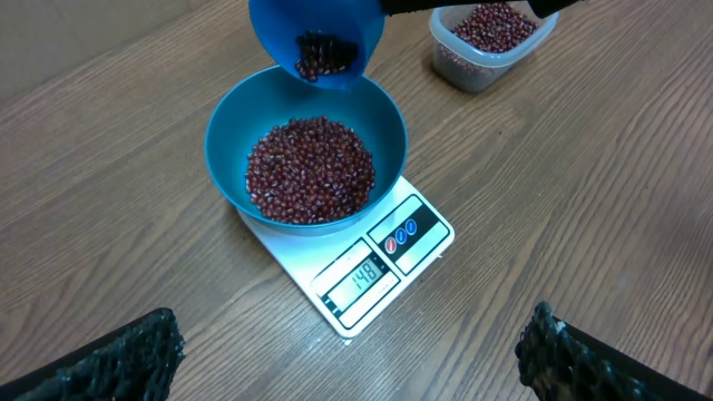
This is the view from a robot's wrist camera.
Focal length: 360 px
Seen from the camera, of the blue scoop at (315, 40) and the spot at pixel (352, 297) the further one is the spot at pixel (352, 297).
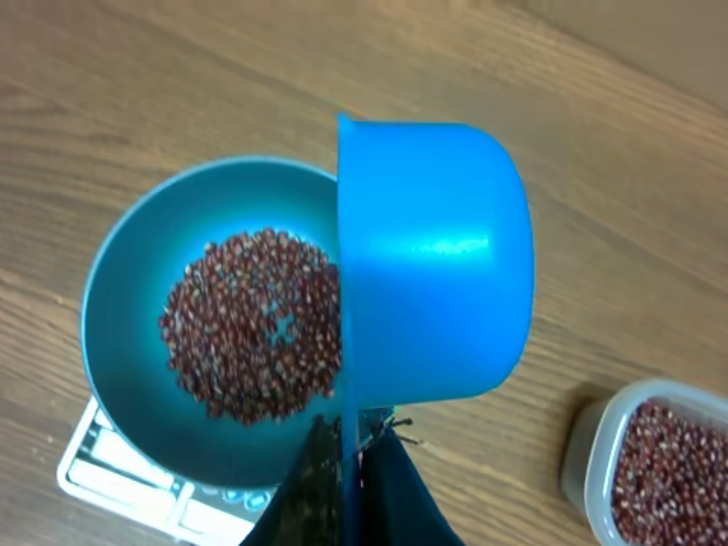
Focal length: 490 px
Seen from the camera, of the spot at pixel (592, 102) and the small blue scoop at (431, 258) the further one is the spot at pixel (592, 102).
